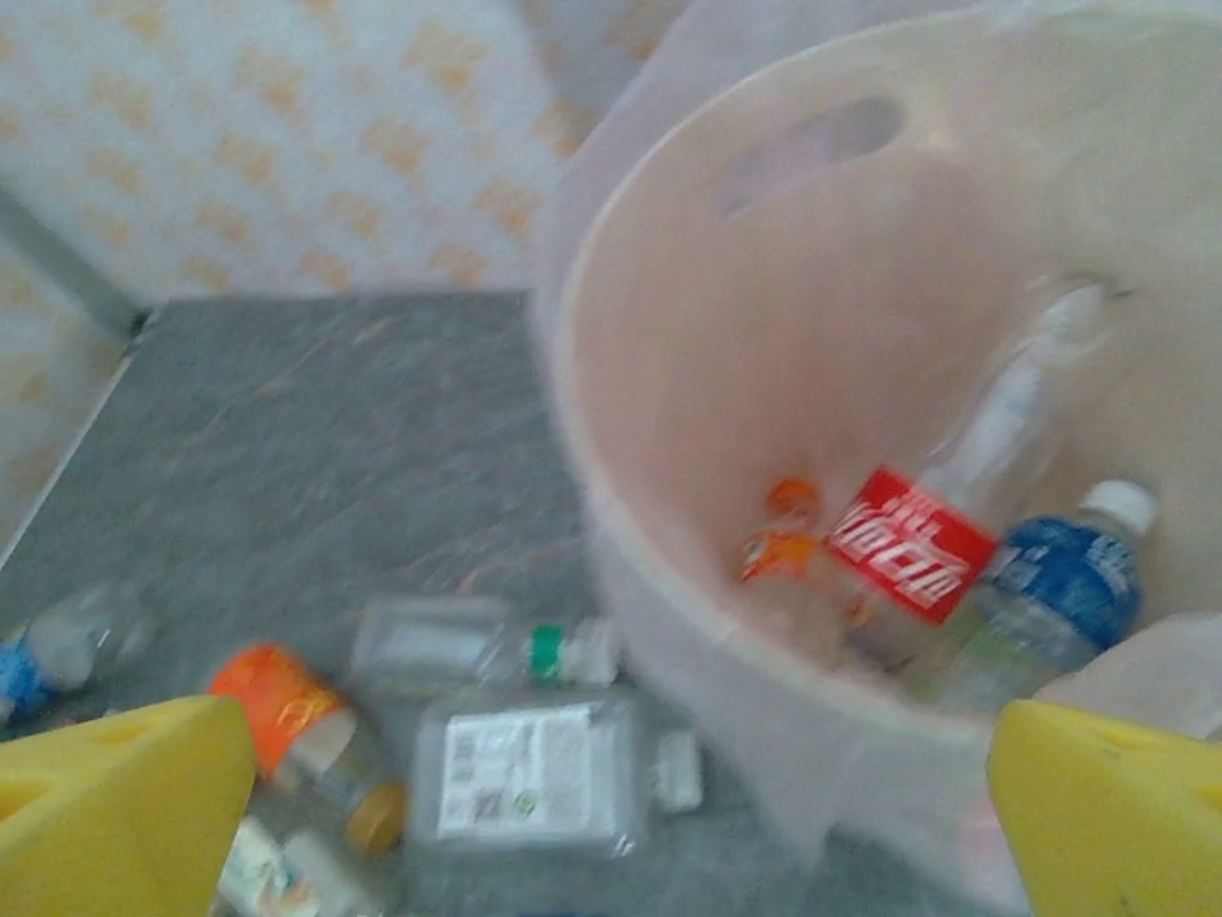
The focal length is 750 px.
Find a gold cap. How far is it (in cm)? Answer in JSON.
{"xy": [375, 826], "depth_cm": 42.3}
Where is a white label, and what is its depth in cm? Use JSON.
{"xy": [520, 768], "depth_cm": 41.1}
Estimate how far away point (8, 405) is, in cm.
72.9
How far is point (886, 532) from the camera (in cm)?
31.6
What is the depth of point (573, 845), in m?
0.387
